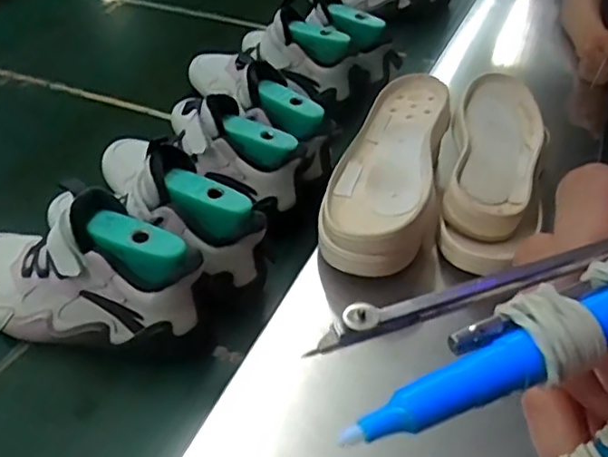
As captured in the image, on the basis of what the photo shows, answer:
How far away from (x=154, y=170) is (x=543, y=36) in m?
0.74

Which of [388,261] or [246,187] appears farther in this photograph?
[246,187]

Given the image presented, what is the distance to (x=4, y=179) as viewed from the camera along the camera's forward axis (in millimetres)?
628

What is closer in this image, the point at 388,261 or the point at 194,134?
the point at 388,261

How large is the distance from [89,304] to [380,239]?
23.3cm

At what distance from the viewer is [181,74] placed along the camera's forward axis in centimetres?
88.1

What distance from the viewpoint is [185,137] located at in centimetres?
59.1

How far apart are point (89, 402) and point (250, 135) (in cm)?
26.9

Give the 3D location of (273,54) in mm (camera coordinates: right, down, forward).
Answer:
(-37, -211, 747)

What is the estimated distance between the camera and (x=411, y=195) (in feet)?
1.77

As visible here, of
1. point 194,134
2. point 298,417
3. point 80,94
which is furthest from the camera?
point 80,94

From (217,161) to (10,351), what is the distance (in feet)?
0.79

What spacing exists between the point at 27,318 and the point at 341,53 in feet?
1.50

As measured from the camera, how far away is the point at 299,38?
0.73m

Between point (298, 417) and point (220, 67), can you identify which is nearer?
point (298, 417)

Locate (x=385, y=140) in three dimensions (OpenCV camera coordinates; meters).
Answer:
(0.081, -0.087, 0.609)

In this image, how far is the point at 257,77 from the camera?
62.5cm

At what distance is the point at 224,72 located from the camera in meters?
0.78

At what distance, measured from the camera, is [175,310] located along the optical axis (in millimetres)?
462

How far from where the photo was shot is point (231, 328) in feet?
1.71

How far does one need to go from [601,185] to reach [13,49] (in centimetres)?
91.9

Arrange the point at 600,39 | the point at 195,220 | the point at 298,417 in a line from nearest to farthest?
the point at 298,417 < the point at 195,220 < the point at 600,39

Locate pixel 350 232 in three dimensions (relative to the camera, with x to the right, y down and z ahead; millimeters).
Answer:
(38, 3, 504)
